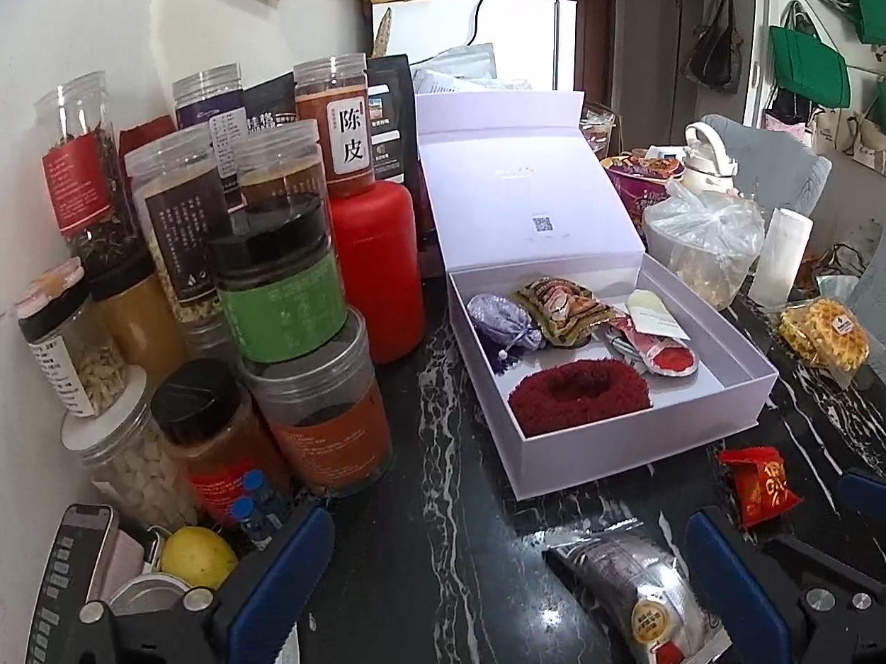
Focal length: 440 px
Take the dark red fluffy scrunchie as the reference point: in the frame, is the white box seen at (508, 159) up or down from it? up
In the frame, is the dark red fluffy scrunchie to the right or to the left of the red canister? right
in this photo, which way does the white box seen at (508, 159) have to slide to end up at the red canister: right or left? left
